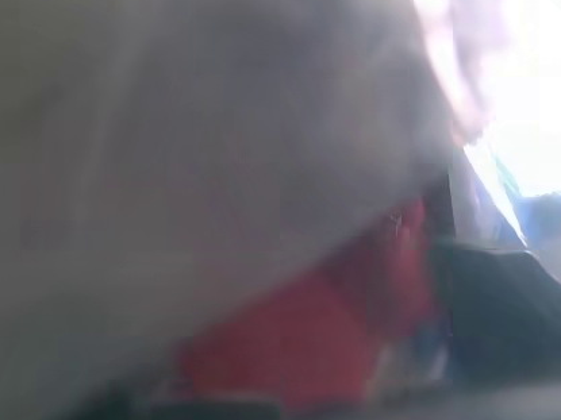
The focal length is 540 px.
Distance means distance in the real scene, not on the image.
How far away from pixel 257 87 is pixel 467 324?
6.5 cm

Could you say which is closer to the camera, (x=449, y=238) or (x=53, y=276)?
(x=53, y=276)

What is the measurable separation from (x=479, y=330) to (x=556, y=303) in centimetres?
1.4

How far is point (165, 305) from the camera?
0.083m

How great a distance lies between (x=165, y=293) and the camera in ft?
0.278

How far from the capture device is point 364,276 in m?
0.102

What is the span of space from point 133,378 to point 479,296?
6.4 centimetres

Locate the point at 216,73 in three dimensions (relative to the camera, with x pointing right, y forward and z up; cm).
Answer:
(-1.4, 11.8, 3.0)

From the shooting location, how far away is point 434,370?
0.315 ft

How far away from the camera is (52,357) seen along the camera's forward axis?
73 mm

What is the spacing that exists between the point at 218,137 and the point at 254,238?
0.029 meters

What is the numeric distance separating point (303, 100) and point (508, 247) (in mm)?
55

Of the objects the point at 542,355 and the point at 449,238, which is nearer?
the point at 542,355

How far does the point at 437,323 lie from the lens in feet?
0.332

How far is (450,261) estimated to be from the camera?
109 millimetres

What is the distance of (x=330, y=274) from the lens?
0.099 metres

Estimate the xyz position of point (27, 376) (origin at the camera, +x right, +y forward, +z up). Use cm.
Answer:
(-3.4, 7.1, -2.3)

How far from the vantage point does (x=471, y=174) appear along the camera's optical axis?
0.133 m

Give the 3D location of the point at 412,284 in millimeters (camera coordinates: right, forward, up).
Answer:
(26, 104, -15)

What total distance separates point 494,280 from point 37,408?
0.264ft
